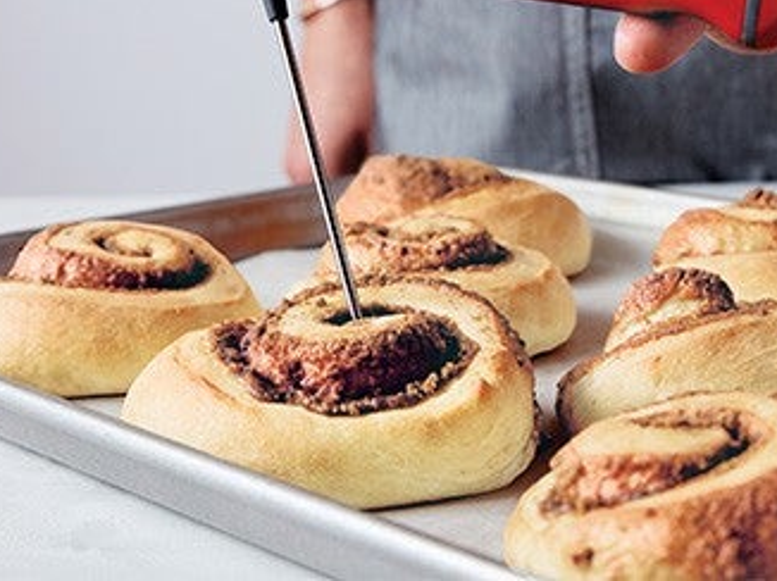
- Is the spot at (728,134) located more distant from the camera compared to the metal probe needle?
A: Yes
B: No
- A
- How much distance separates the camera from the cinnamon roll @ (356,394)?
A: 1.672 meters
B: 0.762 meters
C: 0.515 meters
D: 1.129 meters
- B
- Guess how far the spot at (620,258) is from the lens.
A: 1.036 meters
B: 0.329 meters
C: 0.584 meters
D: 1.838 meters
- A
- how far between the cinnamon roll @ (356,394) and the metal probe needle @ (318,167)
A: 0.208 meters
B: 0.132 meters
C: 0.053 meters
D: 0.083 meters
- D
- How far is the spot at (403,434) from me, looking through this camera?
A: 0.749 meters
B: 0.428 meters
C: 1.311 meters
D: 0.244 meters
- A
- How far back from the lens is the spot at (392,360)?
A: 0.186 meters
B: 0.767 meters
C: 0.378 meters
- B
